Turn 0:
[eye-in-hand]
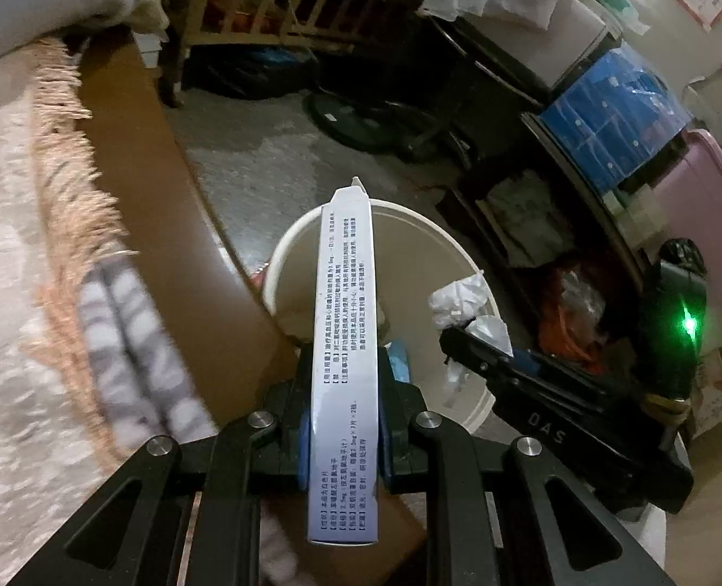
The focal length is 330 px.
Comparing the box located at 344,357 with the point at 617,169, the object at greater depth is the point at 617,169.
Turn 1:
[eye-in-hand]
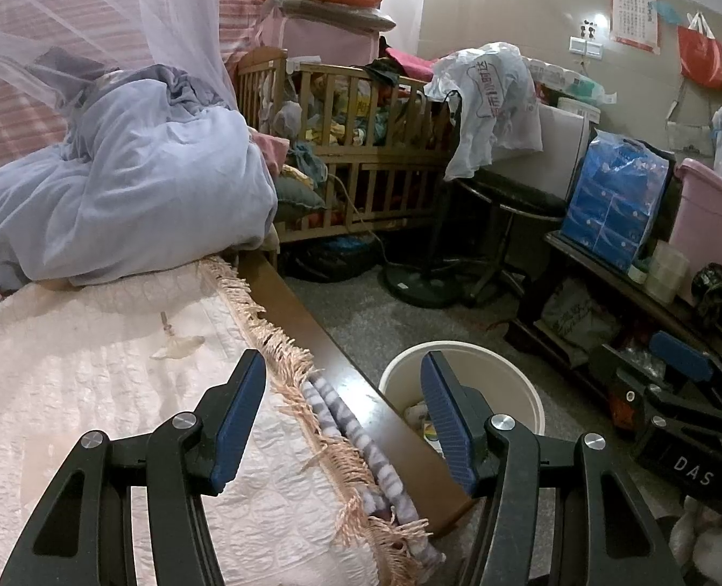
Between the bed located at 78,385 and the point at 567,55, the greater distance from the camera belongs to the point at 567,55.
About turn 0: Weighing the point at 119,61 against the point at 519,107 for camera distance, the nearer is the point at 119,61.
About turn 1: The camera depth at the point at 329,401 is 295 millimetres.
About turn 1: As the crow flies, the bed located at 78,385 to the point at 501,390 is 622 millimetres.
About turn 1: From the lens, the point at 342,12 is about 900 millimetres away.
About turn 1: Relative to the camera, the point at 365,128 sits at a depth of 1031 millimetres.
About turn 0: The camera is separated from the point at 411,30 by 756 millimetres.
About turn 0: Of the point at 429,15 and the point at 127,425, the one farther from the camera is the point at 429,15.
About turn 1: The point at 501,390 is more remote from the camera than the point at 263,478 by 285 millimetres.
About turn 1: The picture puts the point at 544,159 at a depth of 990 millimetres.
